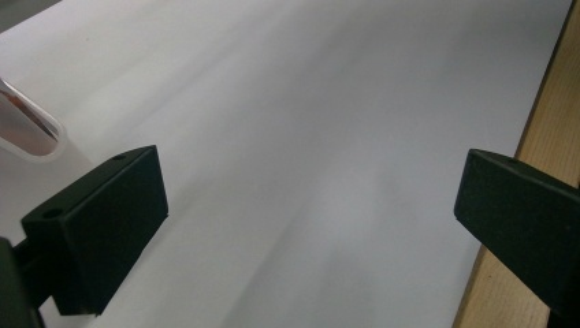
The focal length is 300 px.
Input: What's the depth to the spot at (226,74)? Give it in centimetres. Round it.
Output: 23 cm
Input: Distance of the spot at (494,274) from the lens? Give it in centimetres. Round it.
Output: 12 cm
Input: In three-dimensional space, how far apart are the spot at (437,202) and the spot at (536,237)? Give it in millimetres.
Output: 83 mm
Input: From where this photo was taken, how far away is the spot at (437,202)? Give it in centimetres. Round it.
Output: 15 cm
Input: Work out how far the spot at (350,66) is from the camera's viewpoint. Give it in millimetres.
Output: 219 mm
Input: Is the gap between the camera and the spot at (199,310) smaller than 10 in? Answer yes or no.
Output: Yes
